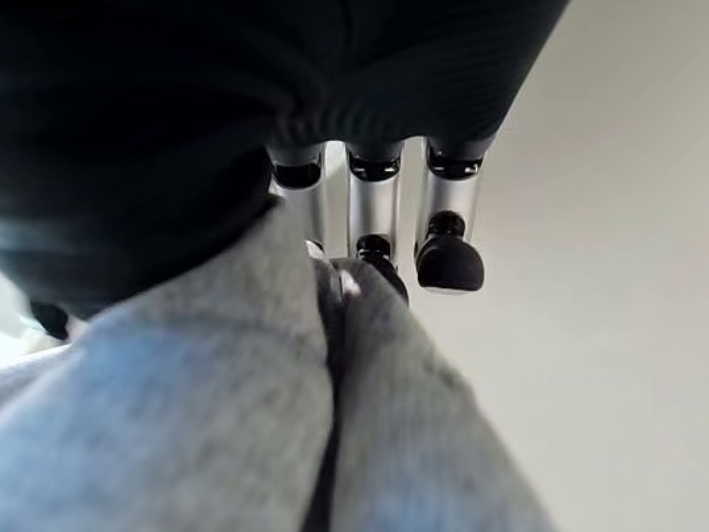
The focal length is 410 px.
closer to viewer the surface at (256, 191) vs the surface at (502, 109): the surface at (256, 191)
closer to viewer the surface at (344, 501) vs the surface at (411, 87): the surface at (344, 501)
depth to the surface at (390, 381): 6.7 centimeters
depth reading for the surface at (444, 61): 8.1 centimeters
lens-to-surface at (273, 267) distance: 6.8 centimeters
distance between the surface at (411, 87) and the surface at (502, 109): 2.8 centimeters
